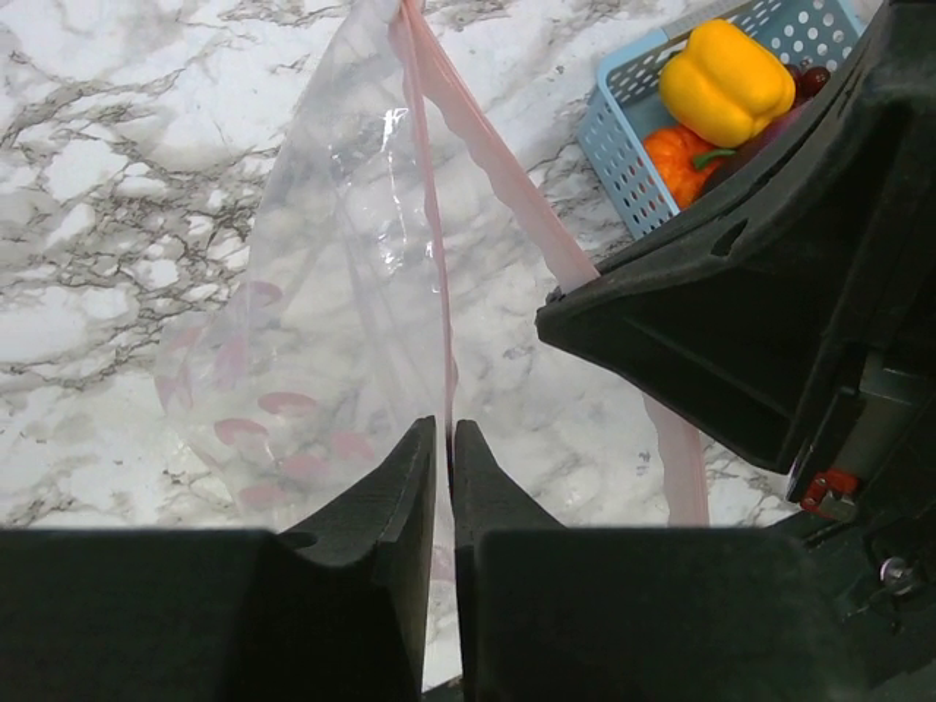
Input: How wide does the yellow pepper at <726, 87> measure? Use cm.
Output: about 8.0 cm
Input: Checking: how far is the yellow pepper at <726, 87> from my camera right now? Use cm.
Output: about 39.2 cm
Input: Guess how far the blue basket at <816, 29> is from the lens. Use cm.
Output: about 44.7 cm
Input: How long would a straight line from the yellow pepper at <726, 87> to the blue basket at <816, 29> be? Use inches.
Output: about 5.2 in
